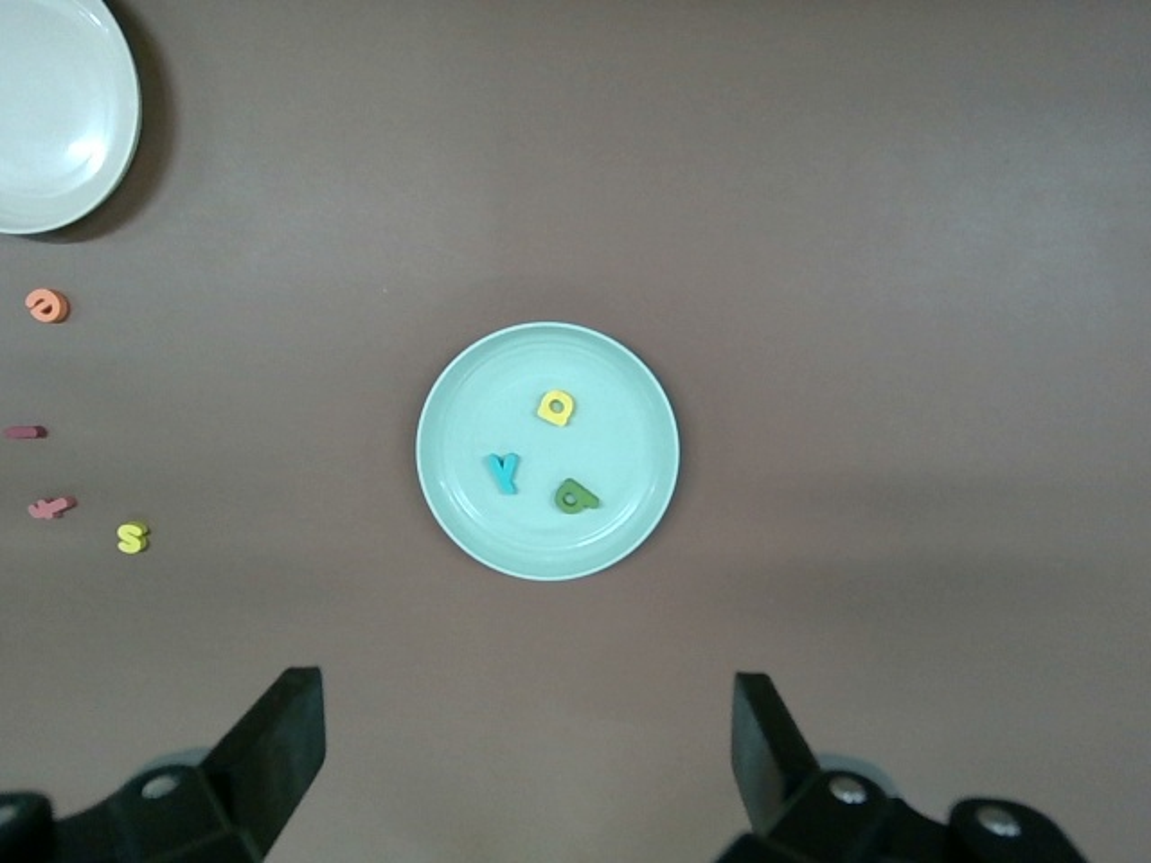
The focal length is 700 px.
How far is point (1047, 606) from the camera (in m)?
0.56
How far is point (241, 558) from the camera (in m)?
0.58
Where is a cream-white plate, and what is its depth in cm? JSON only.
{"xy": [69, 85], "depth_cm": 51.3}
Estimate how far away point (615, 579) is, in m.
0.57
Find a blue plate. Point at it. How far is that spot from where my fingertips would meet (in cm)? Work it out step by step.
Where the fingertips would meet: pixel (534, 687), depth ≈ 16.4 cm
Blue plate: pixel (509, 511), depth ≈ 55.6 cm
Forward = object depth − fingertip depth = 55.6 − 16.4 = 39.2 cm
Right of the fingertips ≈ -4.5 cm
Down from the fingertips ≈ 0.2 cm
Total distance = √(forward² + right² + down²) = √(39.2² + (-4.5)² + 0.2²) = 39.5 cm
